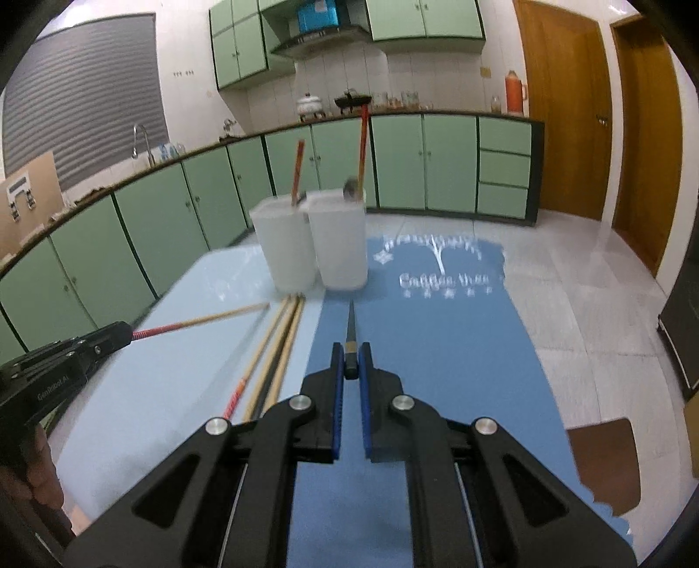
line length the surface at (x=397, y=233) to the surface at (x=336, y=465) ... 162.2 centimetres
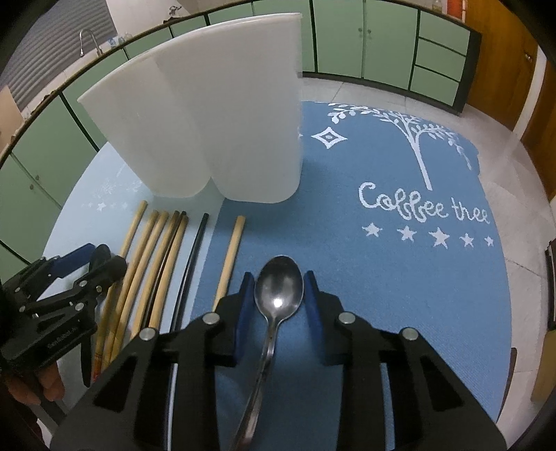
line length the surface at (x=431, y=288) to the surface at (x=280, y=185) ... 12.4 centimetres
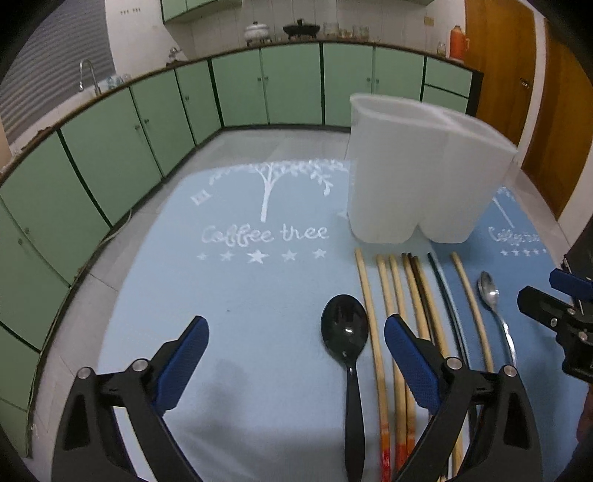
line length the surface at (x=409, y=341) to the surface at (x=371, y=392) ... 7.0 centimetres
